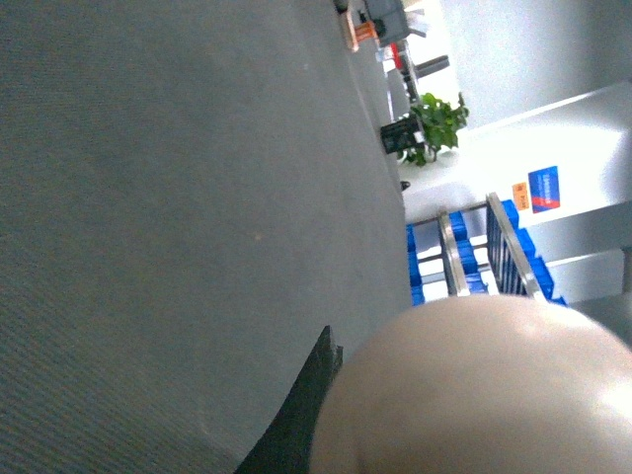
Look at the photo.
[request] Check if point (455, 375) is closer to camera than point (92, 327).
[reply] Yep
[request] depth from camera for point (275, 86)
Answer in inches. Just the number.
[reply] 18.8
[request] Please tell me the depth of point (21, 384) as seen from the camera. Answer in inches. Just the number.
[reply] 5.6
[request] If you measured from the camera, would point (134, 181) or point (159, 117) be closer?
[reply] point (134, 181)
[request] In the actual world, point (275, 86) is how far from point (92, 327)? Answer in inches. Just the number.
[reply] 15.1
